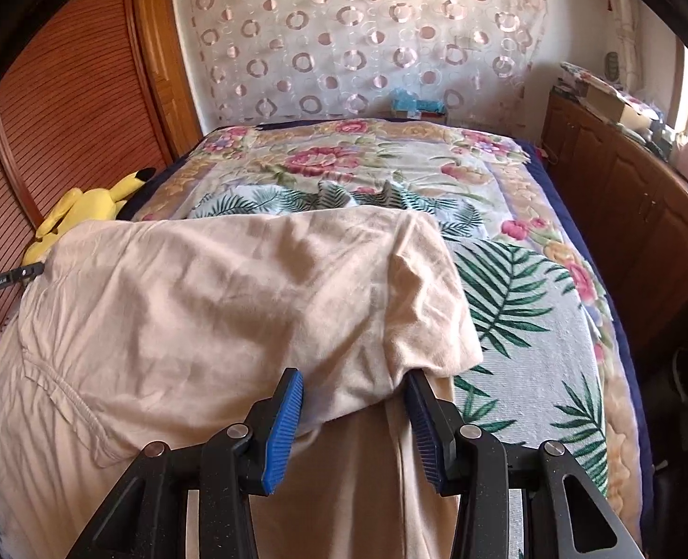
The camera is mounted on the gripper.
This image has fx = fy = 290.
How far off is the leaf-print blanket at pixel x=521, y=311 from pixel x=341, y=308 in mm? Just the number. 105
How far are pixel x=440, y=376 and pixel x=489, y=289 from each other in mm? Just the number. 75
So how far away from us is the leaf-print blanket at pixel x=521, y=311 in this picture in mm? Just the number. 147
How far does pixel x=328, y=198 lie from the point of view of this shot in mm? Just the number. 642
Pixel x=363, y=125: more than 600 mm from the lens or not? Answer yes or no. Yes.
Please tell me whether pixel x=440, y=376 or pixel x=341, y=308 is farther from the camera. pixel x=341, y=308
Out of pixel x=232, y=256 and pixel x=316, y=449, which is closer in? pixel x=316, y=449
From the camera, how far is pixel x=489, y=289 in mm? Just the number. 159
